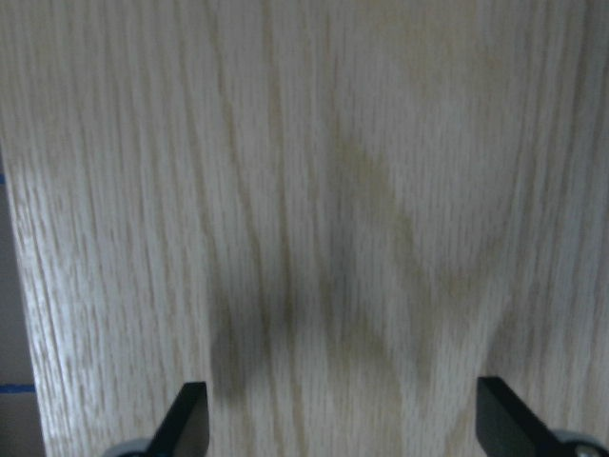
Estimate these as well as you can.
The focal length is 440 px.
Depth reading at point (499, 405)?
5.1 inches

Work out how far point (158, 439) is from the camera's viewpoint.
4.4 inches

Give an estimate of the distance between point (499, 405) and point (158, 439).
3.7 inches

